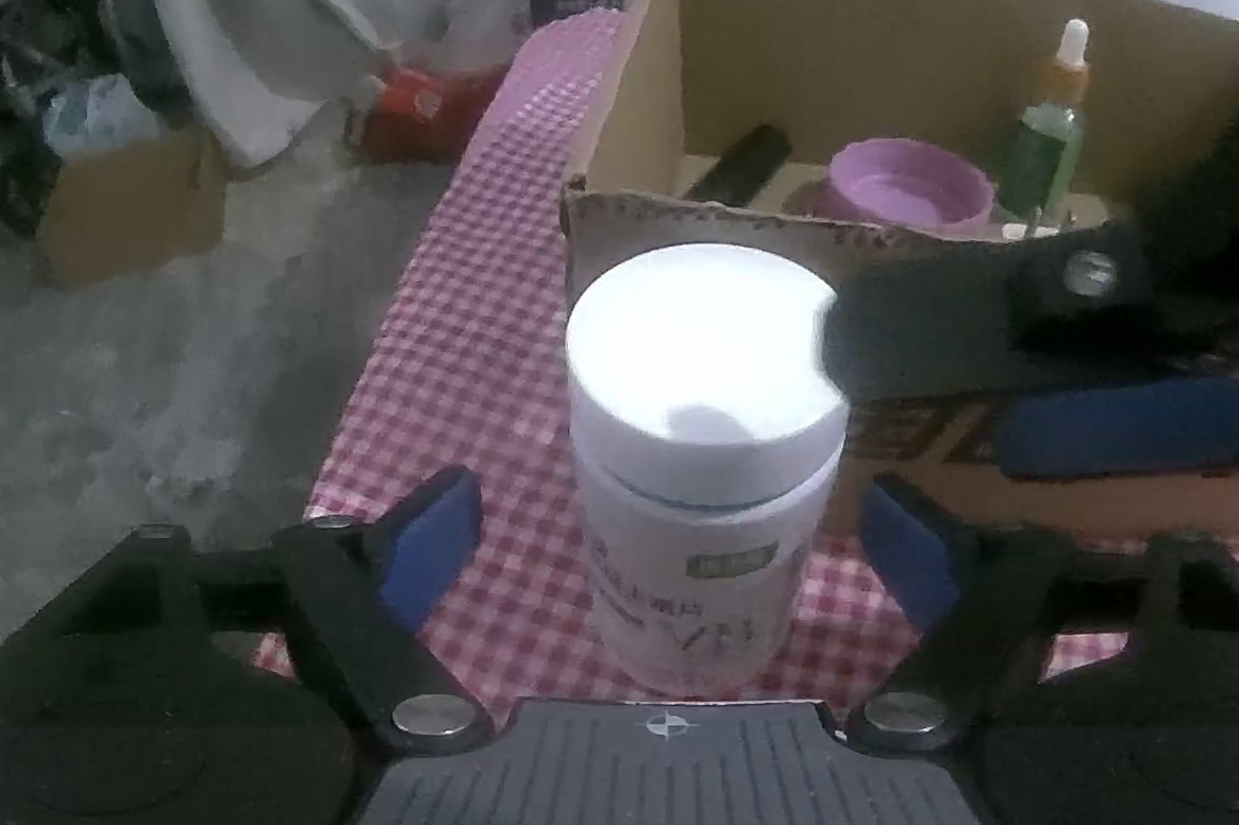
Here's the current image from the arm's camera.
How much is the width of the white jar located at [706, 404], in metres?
0.046 m.
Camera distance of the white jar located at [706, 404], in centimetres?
12.3 cm.
